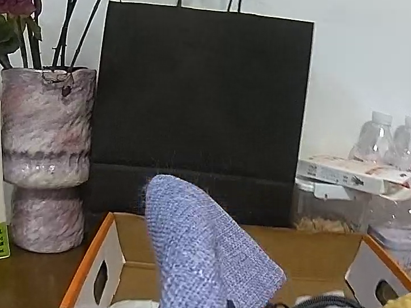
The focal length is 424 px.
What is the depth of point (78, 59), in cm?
57.6
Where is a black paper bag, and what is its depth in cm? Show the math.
Position in the image: (201, 111)
Edges: (94, 109), (301, 134)
Apparent span = √((301 − 94)² + (134 − 109)²) = 209 px
Physical span ≈ 25.1 cm
Depth = focal length × physical span ÷ apparent span = 424 × 25.1 ÷ 209 = 50.9 cm
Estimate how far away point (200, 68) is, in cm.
48.0
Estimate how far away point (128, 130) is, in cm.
49.7
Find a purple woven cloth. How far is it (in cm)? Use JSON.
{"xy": [201, 276], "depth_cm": 12.0}
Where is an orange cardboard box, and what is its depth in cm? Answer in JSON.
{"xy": [88, 281], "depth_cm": 36.2}
